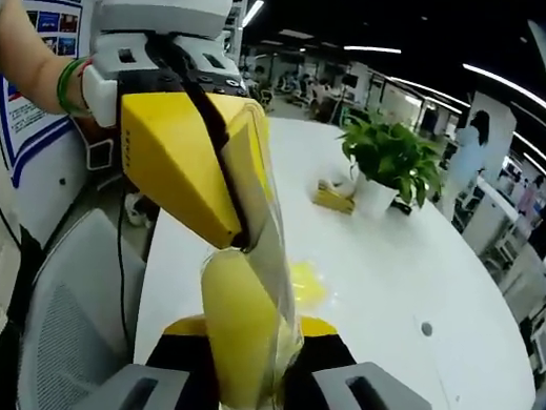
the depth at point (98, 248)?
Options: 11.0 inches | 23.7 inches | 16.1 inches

11.0 inches

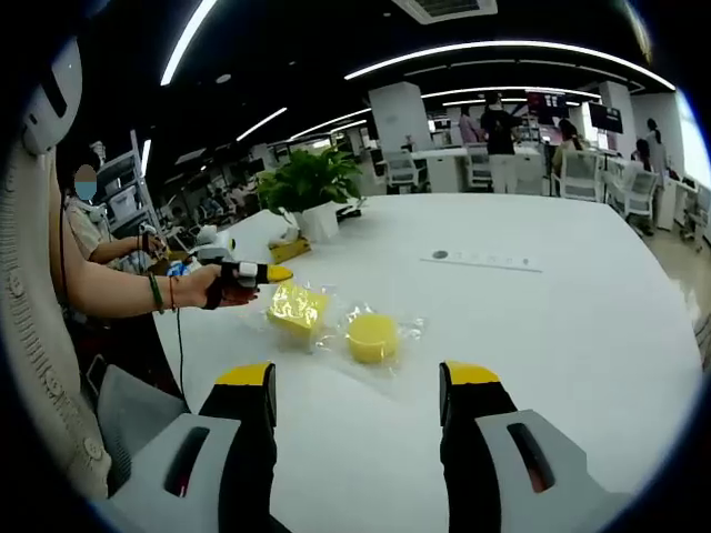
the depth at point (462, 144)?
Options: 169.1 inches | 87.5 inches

169.1 inches

